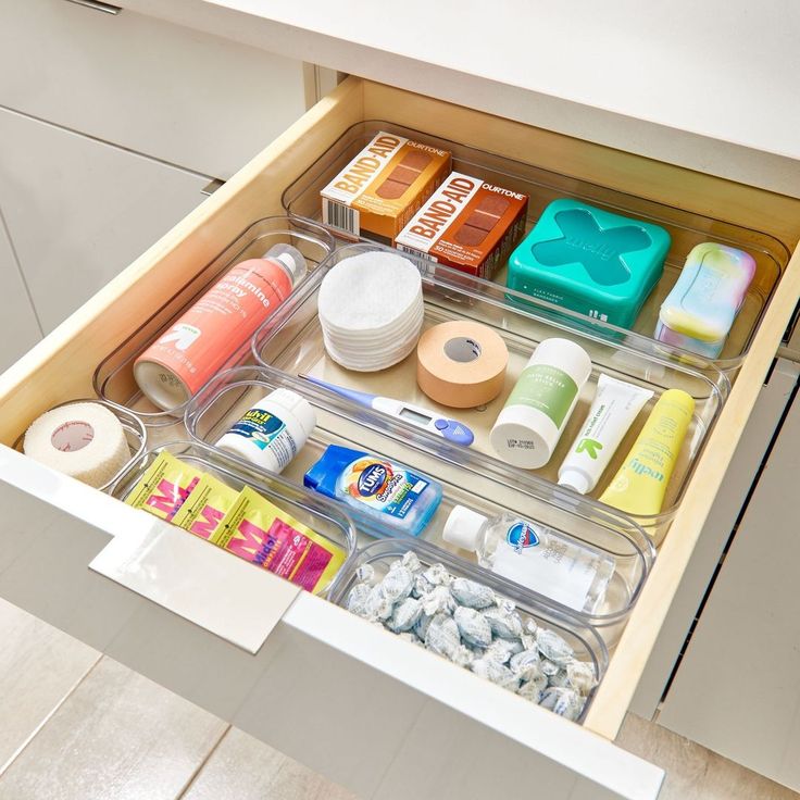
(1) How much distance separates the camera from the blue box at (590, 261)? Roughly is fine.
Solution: I'd estimate 41 in.
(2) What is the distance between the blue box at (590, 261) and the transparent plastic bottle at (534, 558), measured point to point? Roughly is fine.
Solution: About 10 in.
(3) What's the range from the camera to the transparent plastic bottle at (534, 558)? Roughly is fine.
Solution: The camera is 36 in from the transparent plastic bottle at (534, 558).
